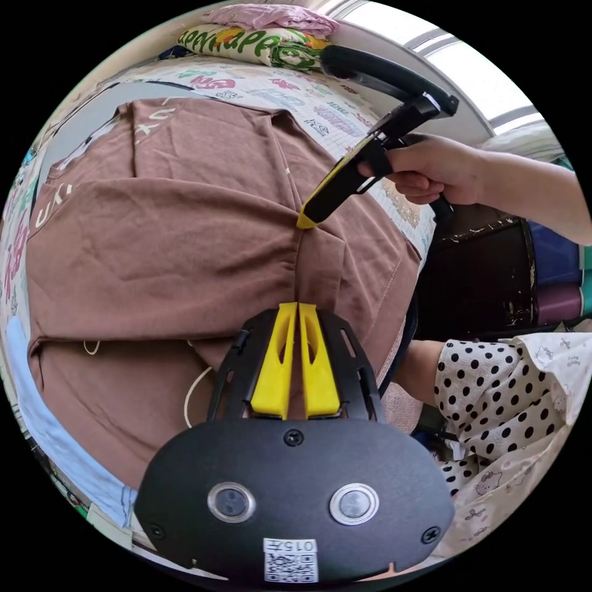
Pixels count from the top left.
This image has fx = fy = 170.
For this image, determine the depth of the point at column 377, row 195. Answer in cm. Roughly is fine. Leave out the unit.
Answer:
37
